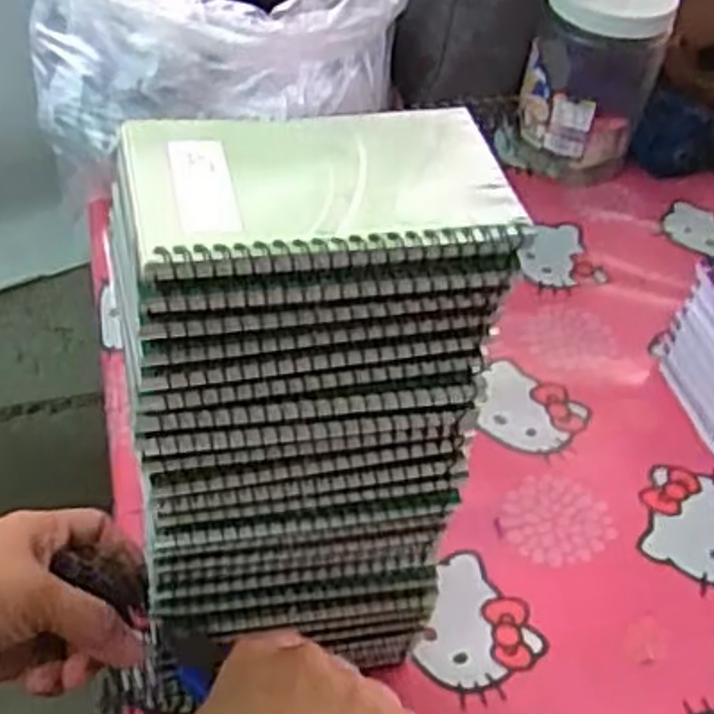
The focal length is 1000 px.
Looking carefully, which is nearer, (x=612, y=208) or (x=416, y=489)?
(x=416, y=489)

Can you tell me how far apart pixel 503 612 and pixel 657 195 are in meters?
0.43

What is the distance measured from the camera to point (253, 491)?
1.289 ft

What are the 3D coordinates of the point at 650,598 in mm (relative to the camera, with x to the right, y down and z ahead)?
(166, 137, 575)

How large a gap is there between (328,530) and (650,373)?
1.185 feet

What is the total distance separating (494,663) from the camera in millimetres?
539

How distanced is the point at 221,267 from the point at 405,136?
0.340 feet

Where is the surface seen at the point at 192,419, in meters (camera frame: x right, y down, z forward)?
(-0.059, 0.023, 0.357)

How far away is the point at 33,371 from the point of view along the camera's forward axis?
43.07 inches

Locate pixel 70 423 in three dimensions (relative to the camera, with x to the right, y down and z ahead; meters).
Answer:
(-0.335, 0.077, 1.153)

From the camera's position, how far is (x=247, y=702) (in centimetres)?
35.7

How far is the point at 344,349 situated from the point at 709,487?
0.37m

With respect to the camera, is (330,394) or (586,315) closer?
(330,394)

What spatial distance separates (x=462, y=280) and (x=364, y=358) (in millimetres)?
47

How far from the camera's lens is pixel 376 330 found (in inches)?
13.88

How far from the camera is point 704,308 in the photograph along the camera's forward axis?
0.65 metres

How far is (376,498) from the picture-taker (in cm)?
41.7

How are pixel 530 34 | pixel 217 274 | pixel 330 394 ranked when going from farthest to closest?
1. pixel 530 34
2. pixel 330 394
3. pixel 217 274

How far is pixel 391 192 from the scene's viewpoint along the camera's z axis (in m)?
0.38

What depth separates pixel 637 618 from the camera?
56.6 centimetres

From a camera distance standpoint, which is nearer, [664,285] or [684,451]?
[684,451]

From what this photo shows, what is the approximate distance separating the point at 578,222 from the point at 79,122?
403 millimetres

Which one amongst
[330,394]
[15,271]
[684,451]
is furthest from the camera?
[15,271]
